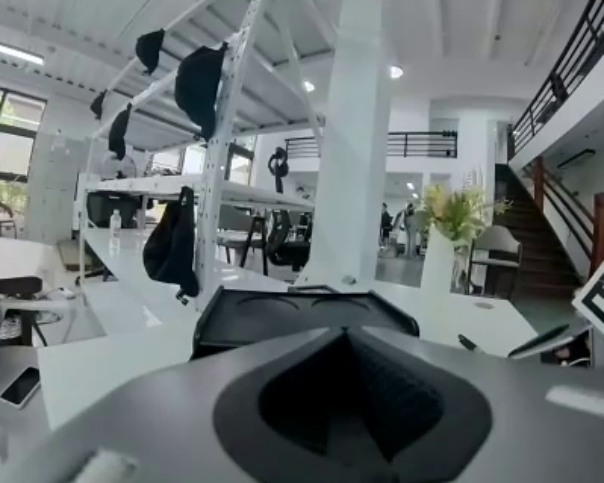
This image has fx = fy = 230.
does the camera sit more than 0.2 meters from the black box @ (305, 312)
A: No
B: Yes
B: Yes
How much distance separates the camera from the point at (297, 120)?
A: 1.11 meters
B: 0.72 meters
A: 1.11 meters
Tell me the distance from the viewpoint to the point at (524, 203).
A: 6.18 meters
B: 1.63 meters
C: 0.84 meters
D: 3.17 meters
D: 3.17 meters
